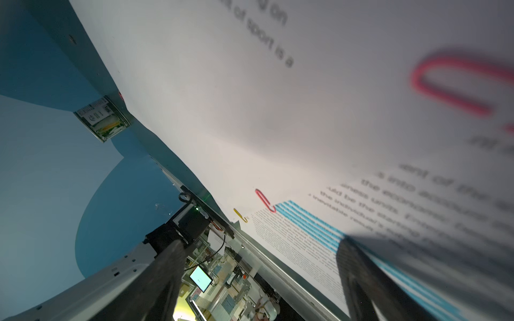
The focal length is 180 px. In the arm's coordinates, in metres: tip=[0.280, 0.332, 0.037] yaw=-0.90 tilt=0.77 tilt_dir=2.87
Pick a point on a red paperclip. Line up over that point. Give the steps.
Red paperclip: at (257, 192)
Going straight down, the gripper lands at: (291, 204)
Gap right in the image ≈ -0.026 m
Gap up in the image ≈ -0.017 m, ignoring height (the point only appears above the landing spot because of the viewpoint)
Image right, in the arm's axes = (cos(yaw), sin(yaw)) = (cos(-0.90), sin(-0.90)) = (0.622, -0.783)
Image up, in the arm's axes = (-sin(yaw), cos(yaw)) = (0.783, 0.622)
Move = gap right · image right + gap up · image up = -0.026 · (0.622, -0.783) + (-0.017) · (0.783, 0.622) = (-0.029, 0.010) m
Target = tip + move = (0.280, 0.332) + (-0.029, 0.010) = (0.251, 0.342) m
Distance to move = √((-0.029)² + 0.010²) = 0.031 m
Lined up before moving (within 0.02 m)? 0.031 ≥ 0.02, so no
